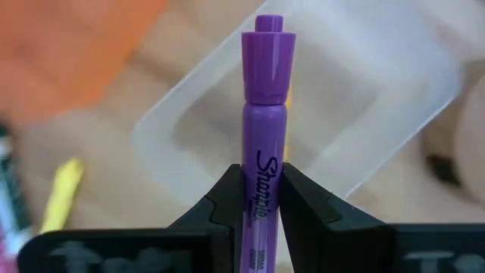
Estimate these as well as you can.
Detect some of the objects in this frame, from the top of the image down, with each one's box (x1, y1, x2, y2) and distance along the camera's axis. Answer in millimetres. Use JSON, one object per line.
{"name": "orange object", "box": [0, 0, 166, 125], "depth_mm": 205}
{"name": "clear plastic container", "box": [133, 0, 461, 209], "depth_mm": 221}
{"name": "yellow highlighter", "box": [40, 158, 84, 234], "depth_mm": 202}

